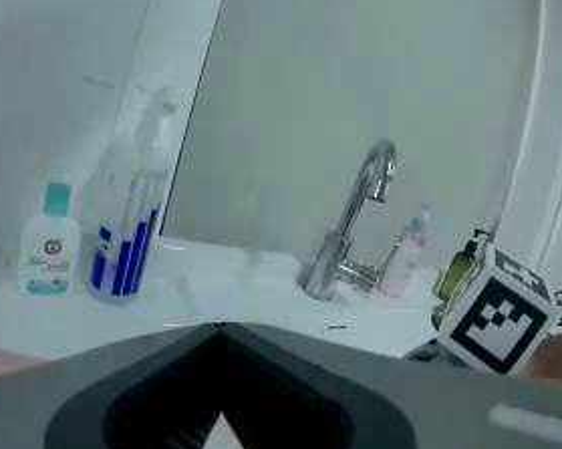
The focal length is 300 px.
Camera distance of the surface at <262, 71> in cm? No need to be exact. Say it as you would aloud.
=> Fifty-seven centimetres
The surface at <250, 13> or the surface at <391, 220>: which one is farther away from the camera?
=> The surface at <391, 220>
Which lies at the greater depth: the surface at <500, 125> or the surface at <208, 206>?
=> The surface at <500, 125>
